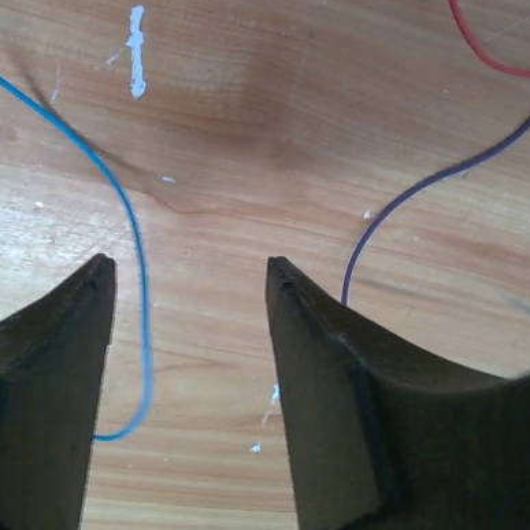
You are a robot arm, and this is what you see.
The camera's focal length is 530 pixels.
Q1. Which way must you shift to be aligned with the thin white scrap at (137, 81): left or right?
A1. left

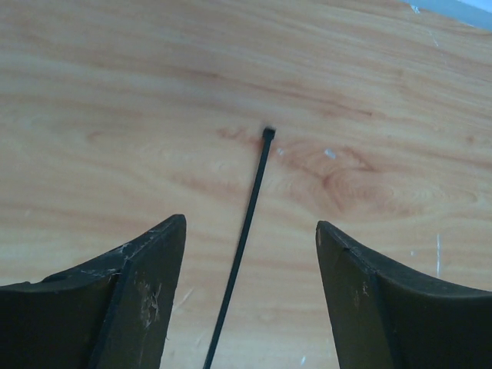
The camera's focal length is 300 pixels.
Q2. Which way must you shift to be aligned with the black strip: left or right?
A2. right

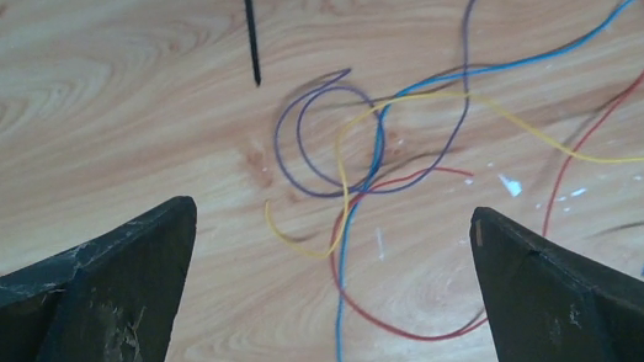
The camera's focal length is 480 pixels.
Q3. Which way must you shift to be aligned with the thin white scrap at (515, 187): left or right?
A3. right

